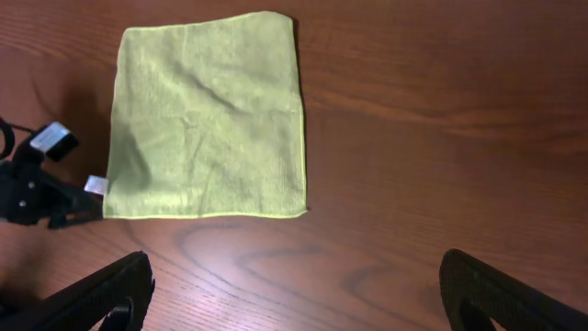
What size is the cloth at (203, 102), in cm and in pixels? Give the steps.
Real size ≈ 29.2 cm
Endpoints: (203, 23), (205, 216)
Size in the image = √((205 - 203)² + (216 - 23)²) = 193 px
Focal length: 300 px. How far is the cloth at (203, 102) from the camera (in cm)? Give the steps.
Depth = focal length × real size / size in the image = 300 × 29.2 / 193 = 45.4 cm
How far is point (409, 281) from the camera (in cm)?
35.0
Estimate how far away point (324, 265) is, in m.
0.371
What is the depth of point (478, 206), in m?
0.349
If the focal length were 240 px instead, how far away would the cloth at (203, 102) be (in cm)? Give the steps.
Depth = focal length × real size / size in the image = 240 × 29.2 / 193 = 36.3 cm
